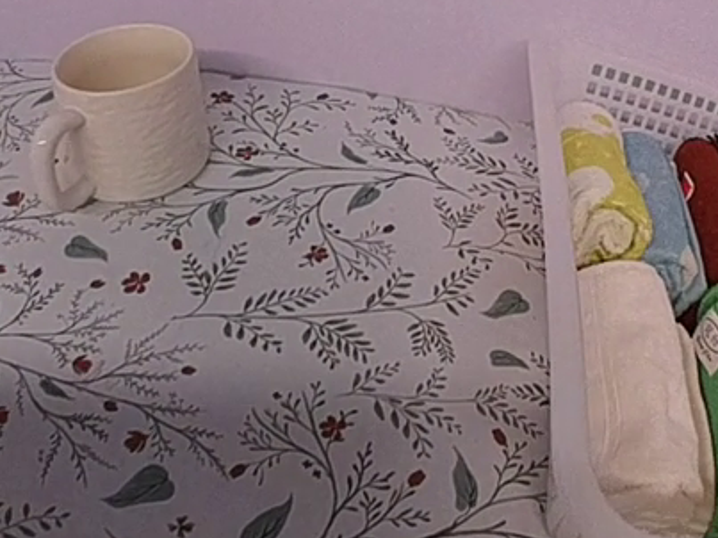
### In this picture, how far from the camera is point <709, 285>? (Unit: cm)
roughly 31.3 cm

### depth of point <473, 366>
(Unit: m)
roughly 0.321 m

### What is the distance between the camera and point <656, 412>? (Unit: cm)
roughly 23.7 cm

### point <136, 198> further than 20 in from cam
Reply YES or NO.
NO

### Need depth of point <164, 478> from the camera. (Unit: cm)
roughly 25.9 cm

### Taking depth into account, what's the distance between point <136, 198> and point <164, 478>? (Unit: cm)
roughly 18.7 cm

